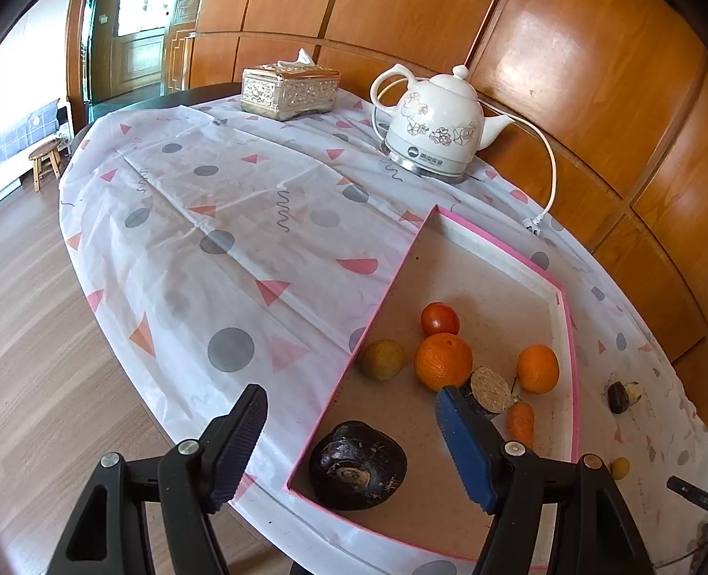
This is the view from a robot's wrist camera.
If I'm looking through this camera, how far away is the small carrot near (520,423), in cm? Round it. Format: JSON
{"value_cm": 17}
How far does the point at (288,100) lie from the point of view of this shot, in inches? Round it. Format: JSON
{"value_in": 17}
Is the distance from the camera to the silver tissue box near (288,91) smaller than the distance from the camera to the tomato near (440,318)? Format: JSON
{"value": false}
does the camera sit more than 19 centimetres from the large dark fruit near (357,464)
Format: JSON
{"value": false}
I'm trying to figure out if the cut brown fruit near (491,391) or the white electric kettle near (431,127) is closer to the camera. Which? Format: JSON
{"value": "cut brown fruit"}
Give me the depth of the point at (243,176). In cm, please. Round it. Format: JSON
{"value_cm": 31}
